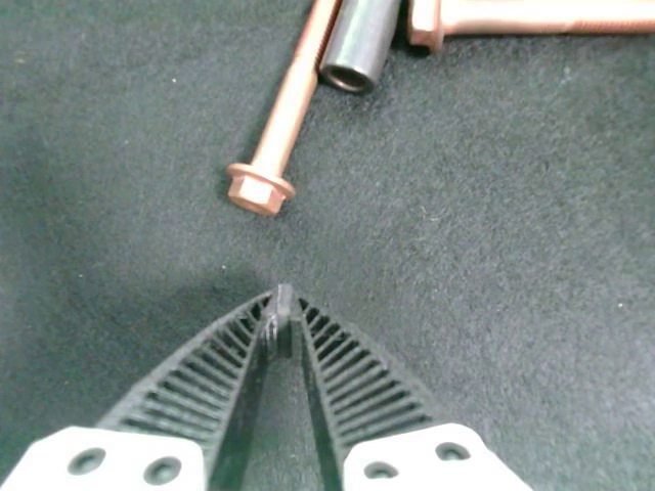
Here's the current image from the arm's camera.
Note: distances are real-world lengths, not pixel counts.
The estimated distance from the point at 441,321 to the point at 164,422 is 0.08 meters.
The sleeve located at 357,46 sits 0.13 meters from the camera.
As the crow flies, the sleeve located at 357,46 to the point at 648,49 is 0.09 meters.
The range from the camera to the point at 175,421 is 0.08 meters.
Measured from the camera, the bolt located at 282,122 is 0.14 meters away.
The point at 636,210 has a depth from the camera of 0.13 meters.
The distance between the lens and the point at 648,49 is 0.13 meters.
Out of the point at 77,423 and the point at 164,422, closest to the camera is the point at 164,422.
